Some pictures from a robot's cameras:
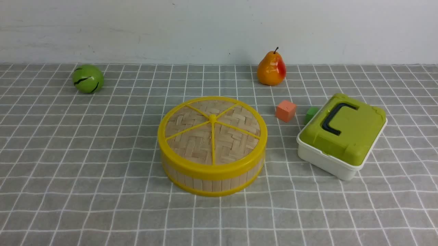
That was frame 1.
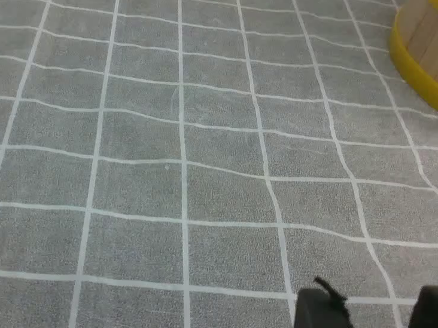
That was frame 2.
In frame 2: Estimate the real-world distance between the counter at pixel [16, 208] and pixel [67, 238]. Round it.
3 centimetres.

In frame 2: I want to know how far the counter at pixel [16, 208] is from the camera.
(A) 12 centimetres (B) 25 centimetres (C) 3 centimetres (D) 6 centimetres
B

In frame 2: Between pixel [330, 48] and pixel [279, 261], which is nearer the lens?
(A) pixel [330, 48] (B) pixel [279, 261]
B

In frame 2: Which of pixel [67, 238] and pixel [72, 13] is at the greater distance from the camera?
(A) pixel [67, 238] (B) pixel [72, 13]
B

